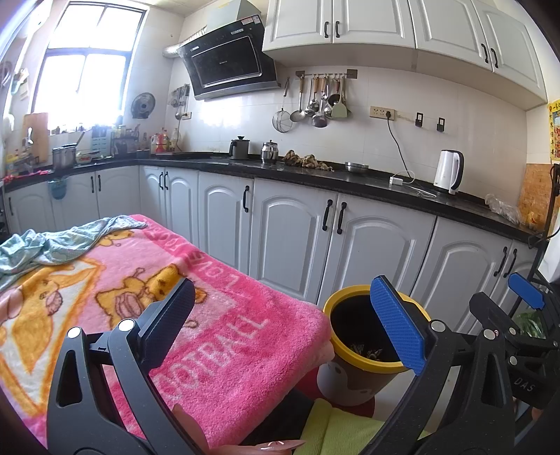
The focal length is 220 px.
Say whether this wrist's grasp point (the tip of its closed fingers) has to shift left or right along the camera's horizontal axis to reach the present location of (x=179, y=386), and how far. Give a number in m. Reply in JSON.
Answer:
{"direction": "left", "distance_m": 0.124}

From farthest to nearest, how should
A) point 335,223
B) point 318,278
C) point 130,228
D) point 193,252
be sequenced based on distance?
point 318,278 → point 335,223 → point 130,228 → point 193,252

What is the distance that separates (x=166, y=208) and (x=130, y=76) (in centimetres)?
164.2

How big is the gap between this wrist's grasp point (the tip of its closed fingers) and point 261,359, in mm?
200

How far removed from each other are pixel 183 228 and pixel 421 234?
1365 mm

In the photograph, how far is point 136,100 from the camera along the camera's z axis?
5.418 feet

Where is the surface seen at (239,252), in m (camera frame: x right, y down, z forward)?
(-0.218, 0.159, 1.144)

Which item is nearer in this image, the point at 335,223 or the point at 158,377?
the point at 158,377

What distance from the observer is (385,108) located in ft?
3.538

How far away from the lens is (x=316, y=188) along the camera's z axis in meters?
0.846

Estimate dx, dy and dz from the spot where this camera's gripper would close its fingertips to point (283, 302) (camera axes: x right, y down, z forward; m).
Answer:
(0.007, 0.114, 0.250)

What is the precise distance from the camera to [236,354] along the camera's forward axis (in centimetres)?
25.9

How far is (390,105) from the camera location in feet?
3.463

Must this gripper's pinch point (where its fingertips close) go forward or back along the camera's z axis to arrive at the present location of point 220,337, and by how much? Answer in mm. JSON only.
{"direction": "forward", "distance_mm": 155}

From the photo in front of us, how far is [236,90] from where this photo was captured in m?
1.476

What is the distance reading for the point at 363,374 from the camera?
0.327m

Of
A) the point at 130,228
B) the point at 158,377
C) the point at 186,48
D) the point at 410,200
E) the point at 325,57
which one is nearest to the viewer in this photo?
the point at 158,377

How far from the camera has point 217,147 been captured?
1.774m

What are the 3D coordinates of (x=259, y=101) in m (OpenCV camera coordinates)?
(-0.158, -0.934, 1.476)

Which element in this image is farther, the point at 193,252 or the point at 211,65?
the point at 211,65

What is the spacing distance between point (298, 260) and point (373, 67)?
1289 millimetres

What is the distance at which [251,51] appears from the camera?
115.3 centimetres

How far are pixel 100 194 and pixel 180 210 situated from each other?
2.480 feet

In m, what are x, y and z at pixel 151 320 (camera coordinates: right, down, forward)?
(-0.052, 0.040, 0.069)

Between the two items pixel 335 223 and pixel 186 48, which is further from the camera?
pixel 186 48

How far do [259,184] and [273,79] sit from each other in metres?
0.879

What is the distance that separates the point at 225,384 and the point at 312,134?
56.16 inches
